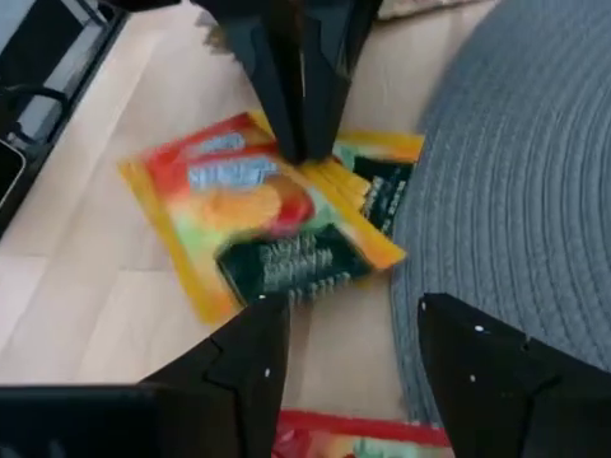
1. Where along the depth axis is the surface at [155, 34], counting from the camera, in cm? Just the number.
27.5
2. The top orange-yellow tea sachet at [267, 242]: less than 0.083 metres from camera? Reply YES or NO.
NO.
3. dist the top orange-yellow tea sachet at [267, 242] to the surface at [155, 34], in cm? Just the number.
20.6
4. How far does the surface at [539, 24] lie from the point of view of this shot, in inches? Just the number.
6.5
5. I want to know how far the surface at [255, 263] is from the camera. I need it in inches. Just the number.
5.5
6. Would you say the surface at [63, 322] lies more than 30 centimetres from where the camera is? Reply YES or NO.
NO.
